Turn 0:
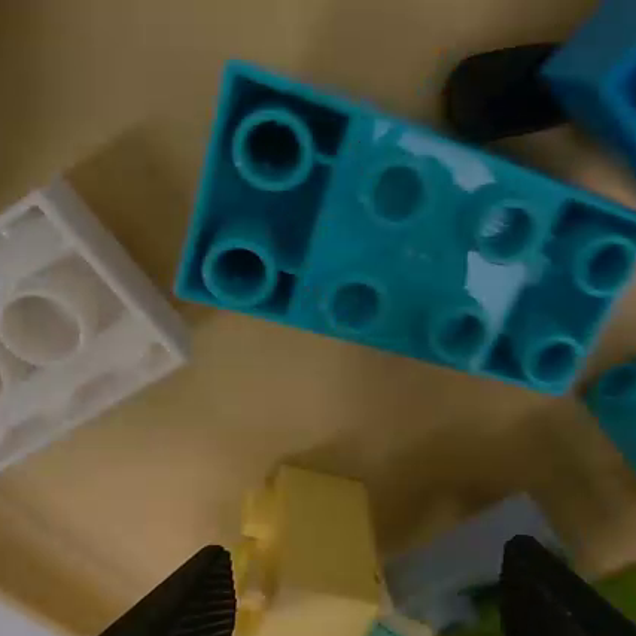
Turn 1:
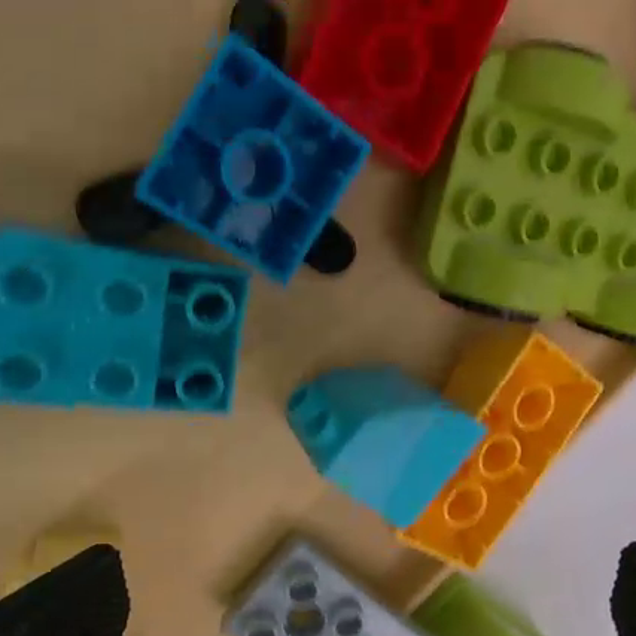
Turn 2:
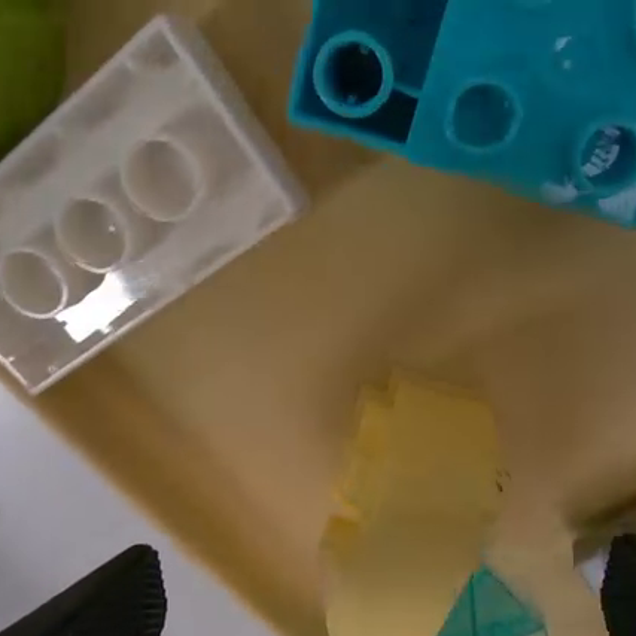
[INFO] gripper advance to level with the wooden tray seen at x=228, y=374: 1.5 inches
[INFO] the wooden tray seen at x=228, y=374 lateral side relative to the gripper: Left
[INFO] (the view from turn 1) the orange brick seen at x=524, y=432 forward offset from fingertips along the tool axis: 2.7 inches
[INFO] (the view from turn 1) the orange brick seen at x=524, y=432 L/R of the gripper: Right
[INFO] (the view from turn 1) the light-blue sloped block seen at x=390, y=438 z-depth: 5.3 inches
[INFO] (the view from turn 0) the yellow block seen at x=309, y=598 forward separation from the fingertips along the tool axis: 0.2 inches
